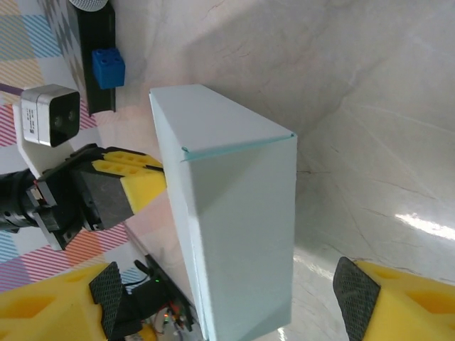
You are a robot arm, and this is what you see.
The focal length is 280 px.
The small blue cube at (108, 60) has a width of 4.2 centimeters.
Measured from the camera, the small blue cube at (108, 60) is 35.4 centimeters away.
